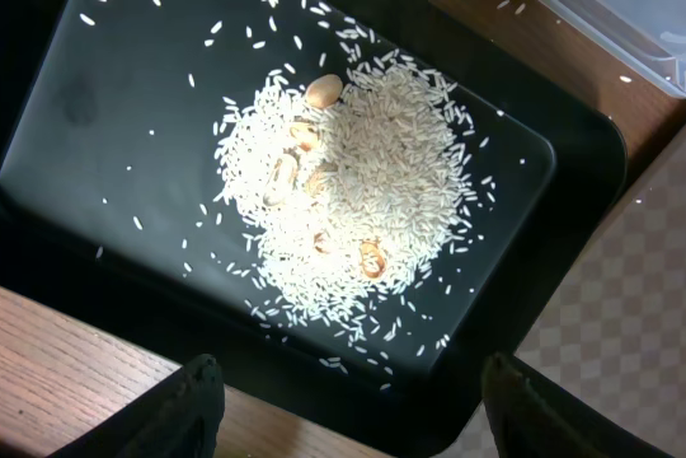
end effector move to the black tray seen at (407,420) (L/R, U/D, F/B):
0.032 m to the right, 0.123 m down, 0.088 m forward
